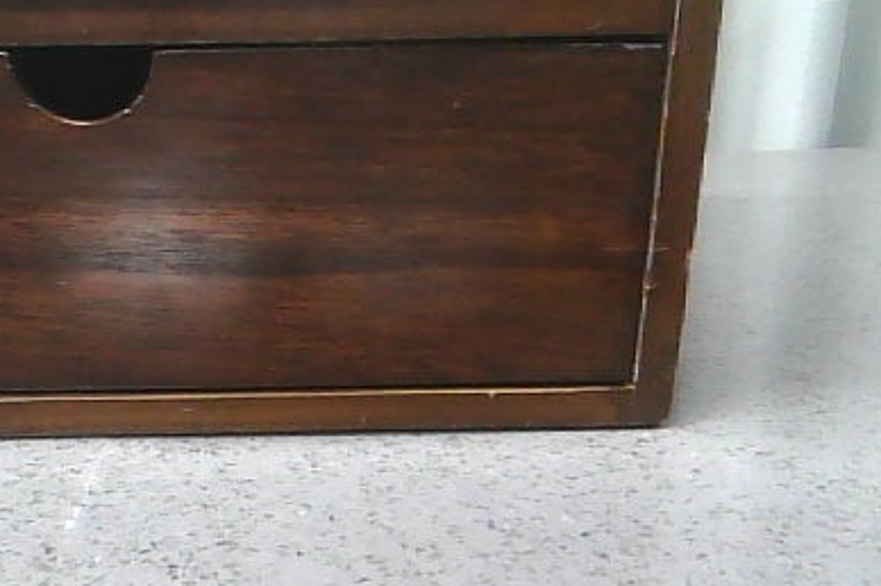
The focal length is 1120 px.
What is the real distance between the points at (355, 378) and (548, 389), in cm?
5.9
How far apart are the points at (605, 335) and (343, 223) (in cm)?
8.6
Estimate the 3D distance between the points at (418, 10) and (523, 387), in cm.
11.3
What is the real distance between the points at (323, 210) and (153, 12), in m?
0.070
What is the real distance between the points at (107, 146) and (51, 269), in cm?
4.0
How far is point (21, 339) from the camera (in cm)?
33.4
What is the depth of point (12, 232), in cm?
32.3
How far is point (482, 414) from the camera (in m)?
0.344
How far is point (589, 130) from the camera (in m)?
0.315
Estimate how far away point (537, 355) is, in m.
0.338
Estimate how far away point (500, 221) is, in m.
0.324
